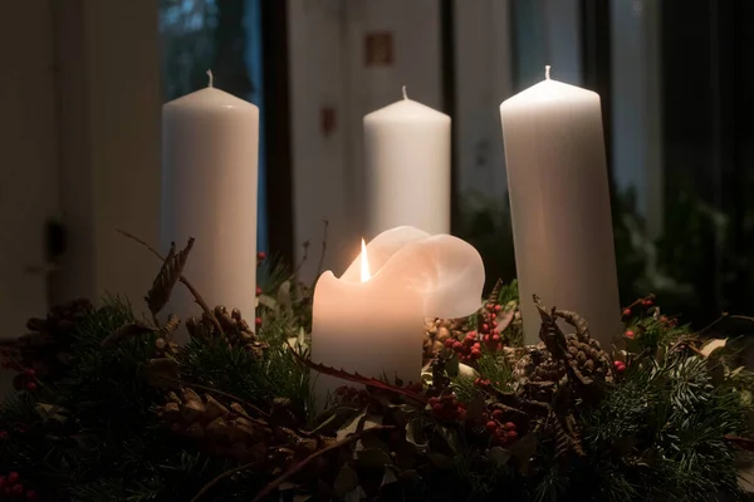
- Depth estimate for the unlit white pillar candle at pixel (561, 205), please.
A) 3.889 m
B) 0.975 m
C) 7.768 m
D) 1.947 m
- B)
- Which one is closer to the lens, the berry cluster at pixel (490, 326) or the dried twig at pixel (357, 378), in this image?
A) the berry cluster
B) the dried twig
- B)
- Between the pine cone at pixel (216, 426) and the unlit white pillar candle at pixel (561, 205), how far is it?
A) 0.311 m
B) 0.196 m
- A)
- Compute the depth of the pine cone at pixel (216, 426) in camera coordinates.
A) 0.823 m
B) 0.463 m
C) 0.261 m
D) 0.147 m
- A)
- Would you say the spot at (191, 121) or the spot at (586, 355) is farther from the camera?
A) the spot at (191, 121)
B) the spot at (586, 355)
- A)
- The spot at (627, 413) is less than 0.44 m from camera, true?
A) Yes
B) No
- B)
- Report the depth value at the spot at (206, 375).
A) 0.487 m
B) 0.898 m
C) 3.050 m
D) 1.654 m
- B)
